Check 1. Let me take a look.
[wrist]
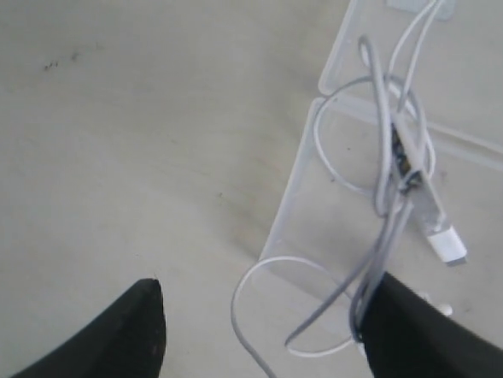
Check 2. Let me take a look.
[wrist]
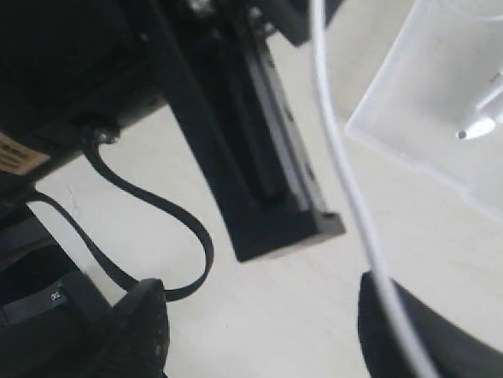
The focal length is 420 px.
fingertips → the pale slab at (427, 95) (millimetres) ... 150
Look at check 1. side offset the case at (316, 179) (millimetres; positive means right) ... 28
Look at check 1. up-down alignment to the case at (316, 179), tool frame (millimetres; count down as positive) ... -10
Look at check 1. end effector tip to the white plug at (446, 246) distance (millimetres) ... 91
